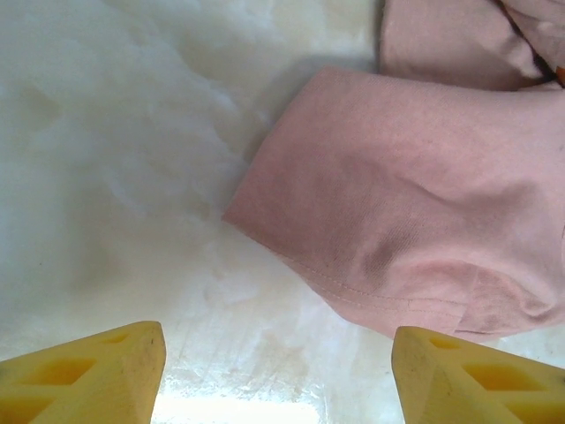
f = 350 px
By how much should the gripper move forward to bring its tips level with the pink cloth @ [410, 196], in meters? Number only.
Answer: 0.053
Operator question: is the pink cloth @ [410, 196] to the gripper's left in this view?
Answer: No.
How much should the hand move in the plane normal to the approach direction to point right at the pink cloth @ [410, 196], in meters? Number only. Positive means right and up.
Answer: (0.050, 0.020)
